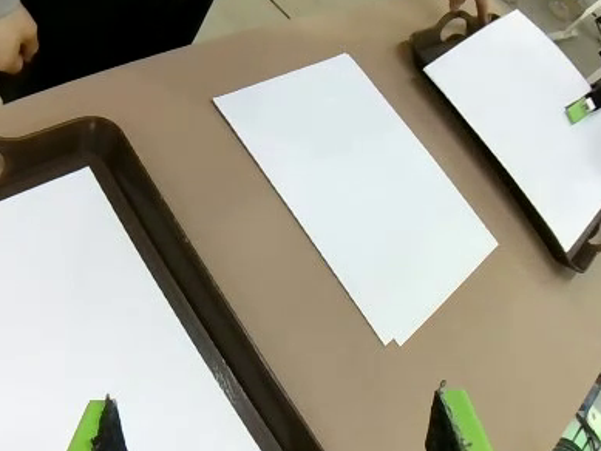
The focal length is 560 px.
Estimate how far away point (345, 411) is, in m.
0.47
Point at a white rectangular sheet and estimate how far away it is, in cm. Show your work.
Location: (402, 238)
Edges: (285, 74), (444, 299)
Size in pixels = √((444 - 285)² + (299 - 74)²) = 276 px
Real size ≈ 30.0 cm
Depth = focal length × real size / size in pixels = 560 × 30.0 / 276 = 60.9 cm
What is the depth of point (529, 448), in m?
0.53
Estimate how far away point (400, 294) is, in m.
0.54
